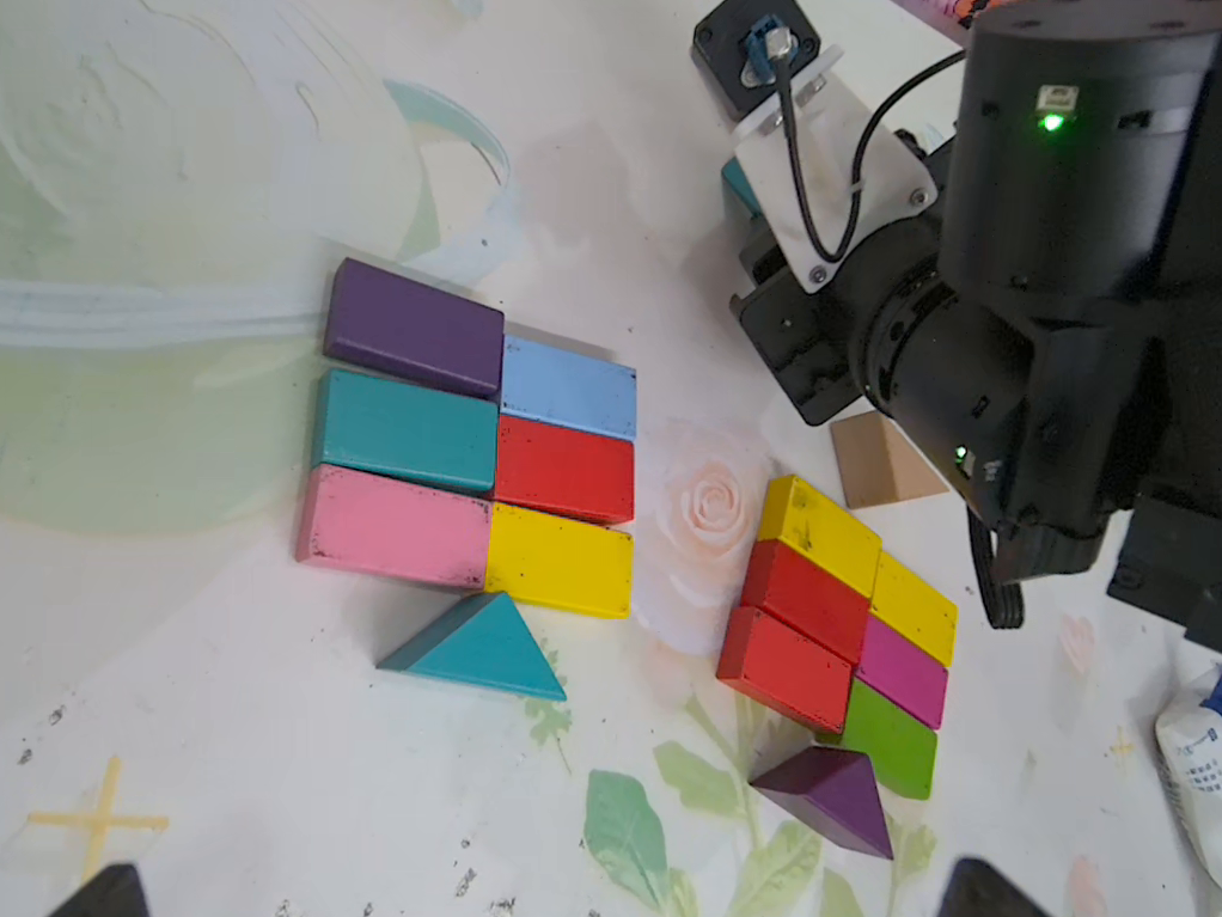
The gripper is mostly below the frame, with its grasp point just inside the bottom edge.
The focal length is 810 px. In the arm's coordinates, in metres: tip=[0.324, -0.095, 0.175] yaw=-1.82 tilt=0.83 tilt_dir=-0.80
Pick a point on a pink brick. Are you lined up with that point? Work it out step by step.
Pink brick: pixel (383, 527)
Going straight down, the gripper lands at: (268, 753)
Gap right in the picture ≈ 0.028 m
Gap up in the picture ≈ 0.063 m
Picture right, in the arm's axes = (cos(yaw), sin(yaw)) = (cos(-1.82), sin(-1.82)) = (-0.247, -0.969)
Picture up, in the arm's axes = (-sin(yaw), cos(yaw)) = (0.969, -0.247)
Move = gap right × picture right + gap up × picture up = 0.028 × (-0.247, -0.969) + 0.063 × (0.969, -0.247) = (0.054, -0.043) m
New position = tip + move = (0.324, -0.095) + (0.054, -0.043) = (0.378, -0.138) m
Length of the move = √(0.054² + (-0.043)²) = 0.069 m
Lined up (within 0.02 m)? 0.069 ≥ 0.02, so no
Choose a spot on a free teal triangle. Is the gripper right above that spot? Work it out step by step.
Free teal triangle: pixel (478, 647)
Going straight down, the gripper lands at: (268, 753)
Gap right in the picture ≈ 0.056 m
Gap up in the picture ≈ 0.029 m
Picture right, in the arm's axes = (cos(yaw), sin(yaw)) = (cos(-1.82), sin(-1.82)) = (-0.247, -0.969)
Picture up, in the arm's axes = (-sin(yaw), cos(yaw)) = (0.969, -0.247)
Move = gap right × picture right + gap up × picture up = 0.056 × (-0.247, -0.969) + 0.029 × (0.969, -0.247) = (0.014, -0.061) m
New position = tip + move = (0.324, -0.095) + (0.014, -0.061) = (0.338, -0.156) m
Length of the move = √(0.014² + (-0.061)²) = 0.063 m
Lined up (within 0.02 m)? 0.063 ≥ 0.02, so no
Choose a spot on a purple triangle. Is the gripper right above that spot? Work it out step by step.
Purple triangle: pixel (822, 787)
Going straight down, the gripper lands at: (268, 753)
Gap right in the picture ≈ 0.204 m
Gap up in the picture ≈ -0.021 m
Picture right, in the arm's axes = (cos(yaw), sin(yaw)) = (cos(-1.82), sin(-1.82)) = (-0.247, -0.969)
Picture up, in the arm's axes = (-sin(yaw), cos(yaw)) = (0.969, -0.247)
Move = gap right × picture right + gap up × picture up = 0.204 × (-0.247, -0.969) + (-0.021) × (0.969, -0.247) = (-0.071, -0.192) m
New position = tip + move = (0.324, -0.095) + (-0.071, -0.192) = (0.253, -0.287) m
Length of the move = √((-0.071)² + (-0.192)²) = 0.205 m
Lined up (within 0.02 m)? 0.205 ≥ 0.02, so no
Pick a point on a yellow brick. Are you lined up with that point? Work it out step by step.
Yellow brick: pixel (558, 562)
Going straight down, the gripper lands at: (268, 753)
Gap right in the picture ≈ 0.093 m
Gap up in the picture ≈ 0.056 m
Picture right, in the arm's axes = (cos(yaw), sin(yaw)) = (cos(-1.82), sin(-1.82)) = (-0.247, -0.969)
Picture up, in the arm's axes = (-sin(yaw), cos(yaw)) = (0.969, -0.247)
Move = gap right × picture right + gap up × picture up = 0.093 × (-0.247, -0.969) + 0.056 × (0.969, -0.247) = (0.031, -0.104) m
New position = tip + move = (0.324, -0.095) + (0.031, -0.104) = (0.355, -0.199) m
Length of the move = √(0.031² + (-0.104)²) = 0.109 m
Lined up (within 0.02 m)? 0.109 ≥ 0.02, so no
